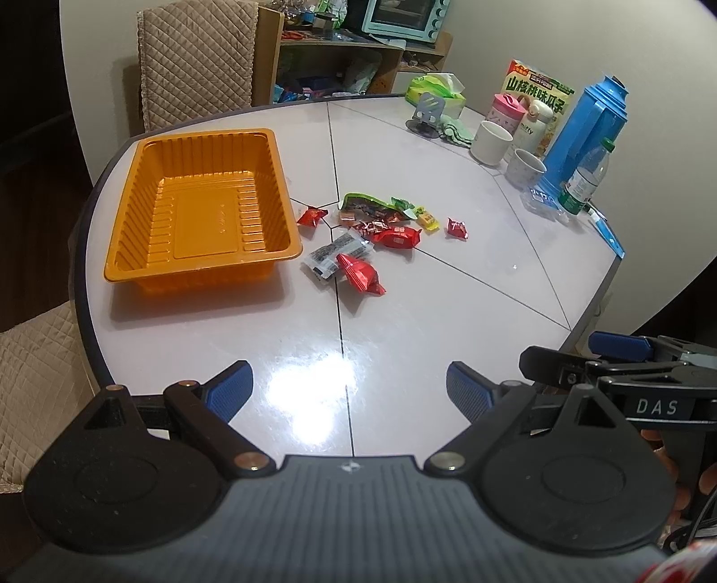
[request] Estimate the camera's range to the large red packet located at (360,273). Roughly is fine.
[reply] 0.38 m
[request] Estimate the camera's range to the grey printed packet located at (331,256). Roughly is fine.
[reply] 0.41 m
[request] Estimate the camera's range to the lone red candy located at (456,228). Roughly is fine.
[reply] 0.51 m
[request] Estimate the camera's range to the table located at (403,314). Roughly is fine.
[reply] 0.41 m
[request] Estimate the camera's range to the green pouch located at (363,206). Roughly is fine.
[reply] 0.47 m
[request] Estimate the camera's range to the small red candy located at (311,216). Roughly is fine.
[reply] 0.44 m
